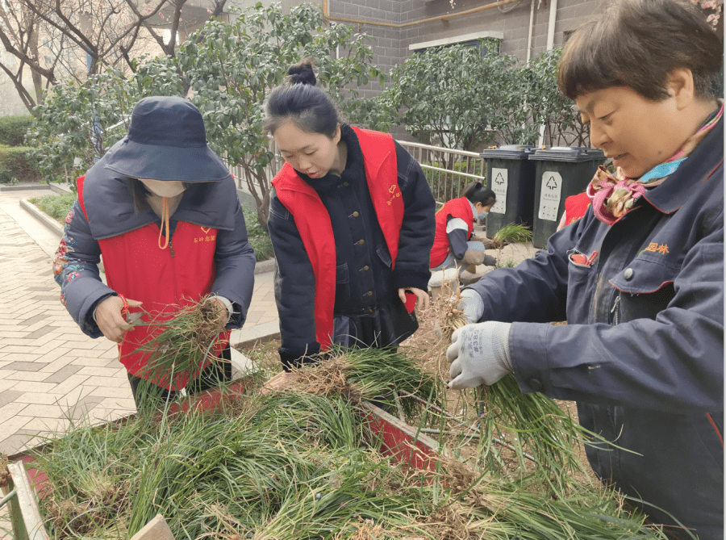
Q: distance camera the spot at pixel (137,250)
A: 2.06 m.
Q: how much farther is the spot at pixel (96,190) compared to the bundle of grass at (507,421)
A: 0.51 m, approximately.
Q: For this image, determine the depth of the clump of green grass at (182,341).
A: That's 1.82 m.
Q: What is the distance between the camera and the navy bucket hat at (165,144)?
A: Looks like 1.95 m.
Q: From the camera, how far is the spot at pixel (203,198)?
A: The spot at pixel (203,198) sits about 2.09 m away.
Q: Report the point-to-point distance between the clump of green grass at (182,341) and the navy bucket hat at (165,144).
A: 0.57 m
